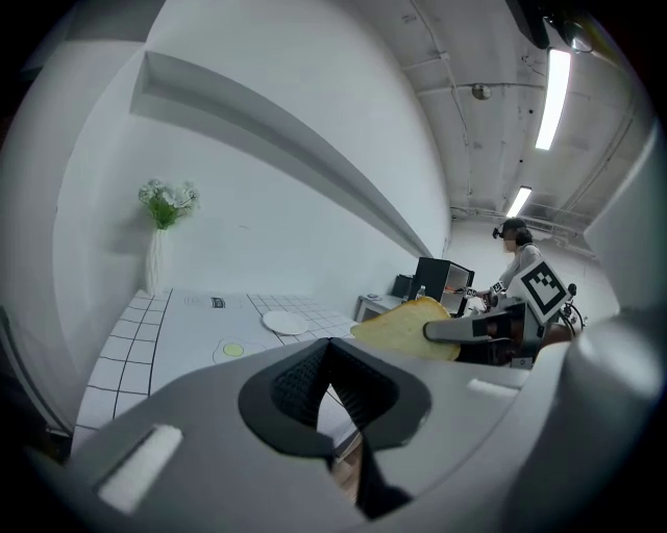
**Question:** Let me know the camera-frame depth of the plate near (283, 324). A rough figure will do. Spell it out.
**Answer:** Forty-eight centimetres.

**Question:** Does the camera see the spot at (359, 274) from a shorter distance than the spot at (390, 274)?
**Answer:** Yes.

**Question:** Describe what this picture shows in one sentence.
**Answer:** A wide-angle view from a gripper shows a white room with a tiled-pattern table, a vase of flowers, a white plate, another gripper holding something flat and yellowish, and a person in the background.

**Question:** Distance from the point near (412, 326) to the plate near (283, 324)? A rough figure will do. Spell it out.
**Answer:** Forty-one centimetres.

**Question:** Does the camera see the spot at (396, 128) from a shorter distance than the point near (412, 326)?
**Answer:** No.

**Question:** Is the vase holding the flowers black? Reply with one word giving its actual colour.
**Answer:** White

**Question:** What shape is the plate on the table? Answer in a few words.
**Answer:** Round

